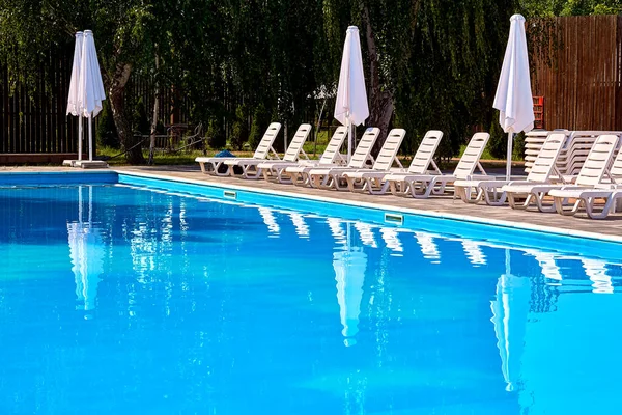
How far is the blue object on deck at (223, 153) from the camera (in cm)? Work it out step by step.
Opposite edges: (214, 156), (235, 156)
Real span ≈ 38.2 cm
Apparent span = 235 - 214 = 21 px
Focal length ≈ 1050 px
Depth = focal length * real span / apparent span = 1050 * 38.2 / 21 = 1910.0 cm
